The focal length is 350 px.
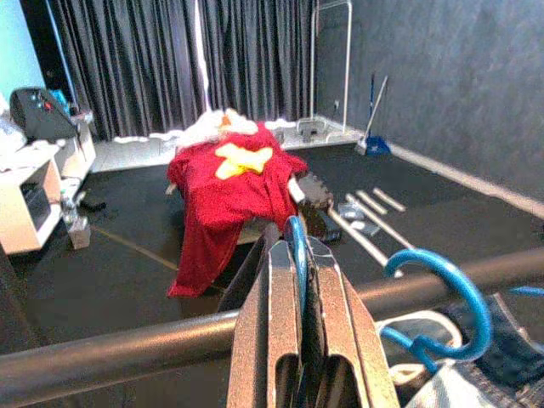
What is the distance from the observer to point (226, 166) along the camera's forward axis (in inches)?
53.61

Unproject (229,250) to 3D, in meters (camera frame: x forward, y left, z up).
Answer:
(1.200, 0.157, -0.164)

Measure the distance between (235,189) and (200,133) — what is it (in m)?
0.51

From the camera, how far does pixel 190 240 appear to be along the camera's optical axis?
1226mm

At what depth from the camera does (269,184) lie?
1.26 metres

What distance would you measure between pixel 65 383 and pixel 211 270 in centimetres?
114.8

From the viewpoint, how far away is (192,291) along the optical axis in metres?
1.32

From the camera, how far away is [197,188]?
4.052ft

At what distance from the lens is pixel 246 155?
1405mm

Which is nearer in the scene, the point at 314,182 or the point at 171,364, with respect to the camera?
the point at 171,364

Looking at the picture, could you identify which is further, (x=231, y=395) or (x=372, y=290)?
(x=372, y=290)

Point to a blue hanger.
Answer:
(297, 234)

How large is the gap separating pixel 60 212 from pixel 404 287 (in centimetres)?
194.2

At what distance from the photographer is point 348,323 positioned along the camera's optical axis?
0.232ft

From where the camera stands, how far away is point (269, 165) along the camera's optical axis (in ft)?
4.36

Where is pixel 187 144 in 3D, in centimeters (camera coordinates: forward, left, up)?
(164.1, 41.2, 27.4)

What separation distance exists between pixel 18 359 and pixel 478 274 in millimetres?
191

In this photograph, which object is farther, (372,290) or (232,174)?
(232,174)
